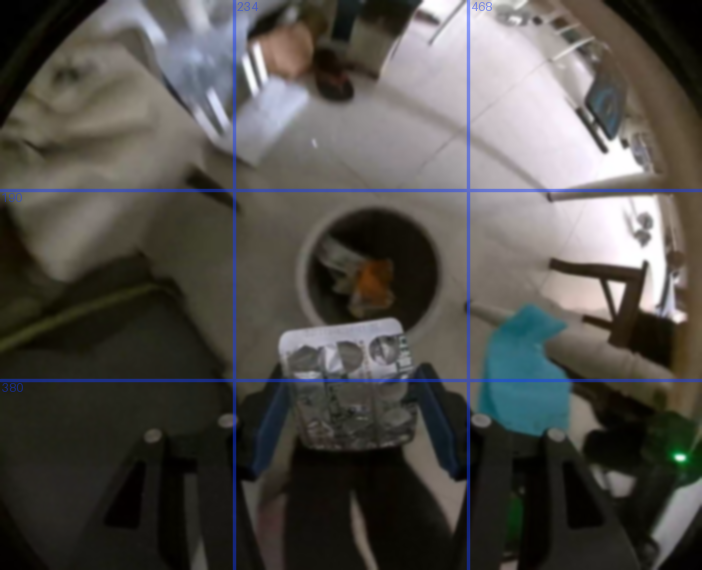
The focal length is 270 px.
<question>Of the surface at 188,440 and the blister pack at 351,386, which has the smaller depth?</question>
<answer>the surface at 188,440</answer>
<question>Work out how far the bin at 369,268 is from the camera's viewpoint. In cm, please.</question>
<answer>Close to 54.4 centimeters.</answer>
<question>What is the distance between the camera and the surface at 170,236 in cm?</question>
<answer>60.7 centimeters or so.</answer>
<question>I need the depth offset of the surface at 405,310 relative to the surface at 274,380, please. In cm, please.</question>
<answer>By about 41.6 centimeters.</answer>
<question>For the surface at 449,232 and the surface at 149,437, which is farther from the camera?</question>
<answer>The surface at 449,232 sits farther back.</answer>
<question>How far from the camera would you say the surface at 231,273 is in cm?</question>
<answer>I'd estimate 65.8 centimeters.</answer>
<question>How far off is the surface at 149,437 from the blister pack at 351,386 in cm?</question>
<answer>Around 9.5 centimeters.</answer>
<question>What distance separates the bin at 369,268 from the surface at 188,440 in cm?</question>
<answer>approx 49.6 centimeters</answer>
